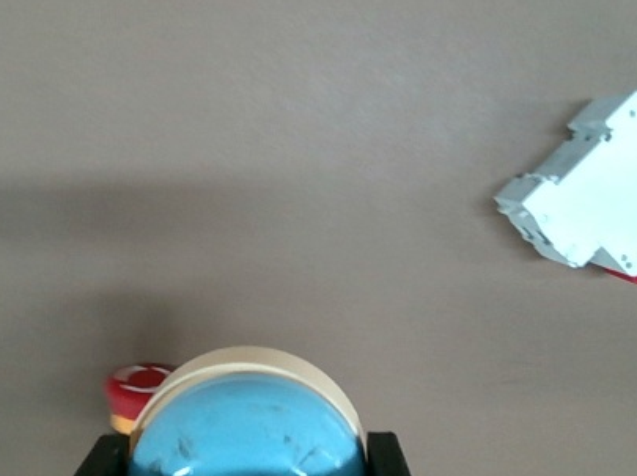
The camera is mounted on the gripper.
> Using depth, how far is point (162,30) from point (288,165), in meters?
0.088 meters.
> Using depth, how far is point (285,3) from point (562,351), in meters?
0.231 meters.
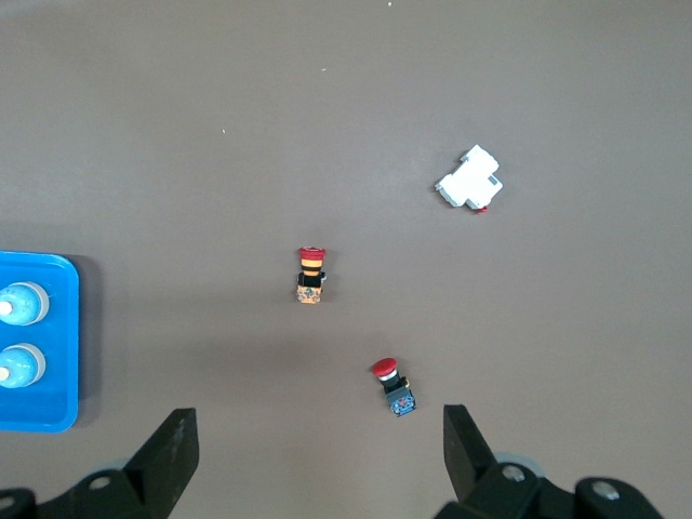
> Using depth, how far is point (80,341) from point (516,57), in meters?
0.762 meters.
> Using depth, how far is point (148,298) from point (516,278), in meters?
0.545 meters.
